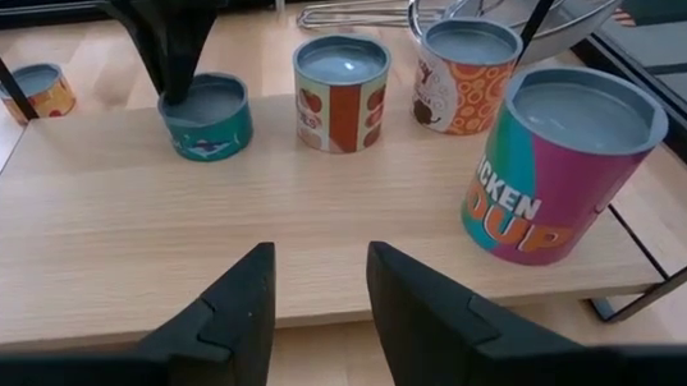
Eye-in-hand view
Input: How much distance separates the camera from the red-patterned can at pixel [340, 92] in centimeters? Number only.
Output: 25.8
Input: Whats the length of the tall chicken soup can at pixel [564, 161]
Measure in centimeters. Number only.
Output: 10.4
Input: Kindly provide the distance between the shelf at pixel [265, 233] and the red-patterned can at pixel [340, 92]. Measure in centimeters. Number only.
Output: 9.9
Input: How far does the camera sit from the tall chicken soup can at pixel [564, 161] in centimeters? Number only.
Output: 17.7
